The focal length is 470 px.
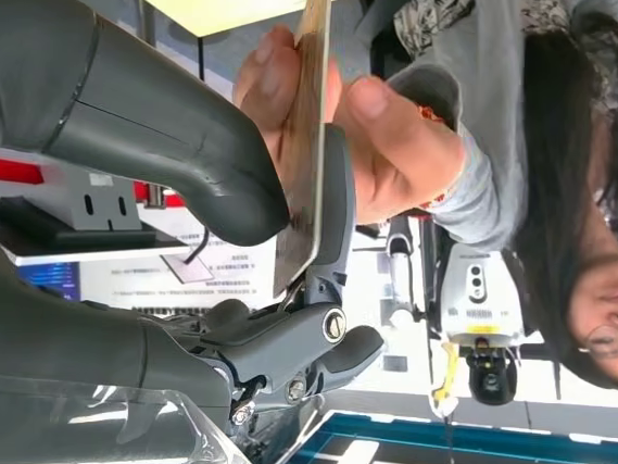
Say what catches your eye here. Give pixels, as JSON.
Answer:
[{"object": "card", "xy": [307, 126]}]

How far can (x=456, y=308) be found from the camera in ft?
5.887

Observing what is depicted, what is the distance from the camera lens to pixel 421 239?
1889 millimetres

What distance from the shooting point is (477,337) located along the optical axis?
175.8cm

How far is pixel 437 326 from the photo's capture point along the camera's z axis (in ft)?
6.004
